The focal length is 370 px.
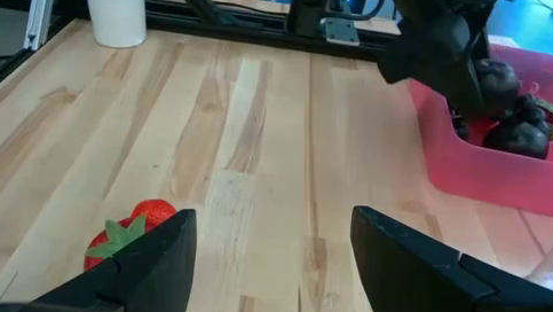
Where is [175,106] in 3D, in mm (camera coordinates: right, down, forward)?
(-120, -59, 436)

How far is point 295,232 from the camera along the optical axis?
1.075 feet

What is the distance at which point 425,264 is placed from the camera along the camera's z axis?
0.239 feet

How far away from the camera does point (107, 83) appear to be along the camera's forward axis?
1.474 feet

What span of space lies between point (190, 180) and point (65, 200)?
4.37 inches

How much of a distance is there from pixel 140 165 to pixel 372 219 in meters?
0.30

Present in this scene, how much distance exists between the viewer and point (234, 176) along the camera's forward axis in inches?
14.46

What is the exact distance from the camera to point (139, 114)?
1.362ft

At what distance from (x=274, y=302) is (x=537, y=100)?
39.0 centimetres

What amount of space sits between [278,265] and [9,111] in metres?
0.33

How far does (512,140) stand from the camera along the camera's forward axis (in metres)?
0.40

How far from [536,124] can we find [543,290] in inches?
16.47

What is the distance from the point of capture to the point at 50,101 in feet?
1.34

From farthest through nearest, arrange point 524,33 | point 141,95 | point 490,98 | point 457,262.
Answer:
point 524,33 > point 141,95 > point 490,98 > point 457,262

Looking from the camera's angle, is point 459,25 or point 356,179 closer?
point 459,25

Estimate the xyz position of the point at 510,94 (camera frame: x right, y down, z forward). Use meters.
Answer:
(0.226, -0.059, 0.382)

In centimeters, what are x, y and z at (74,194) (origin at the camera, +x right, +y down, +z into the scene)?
(-18.0, 3.4, 31.8)

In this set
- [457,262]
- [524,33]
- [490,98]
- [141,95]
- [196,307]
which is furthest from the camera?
[524,33]

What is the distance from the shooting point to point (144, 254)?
0.244 ft

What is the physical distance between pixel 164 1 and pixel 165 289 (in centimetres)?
62.8

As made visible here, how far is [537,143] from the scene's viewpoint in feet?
1.31

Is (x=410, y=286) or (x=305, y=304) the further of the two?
(x=305, y=304)

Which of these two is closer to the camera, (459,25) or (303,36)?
(459,25)
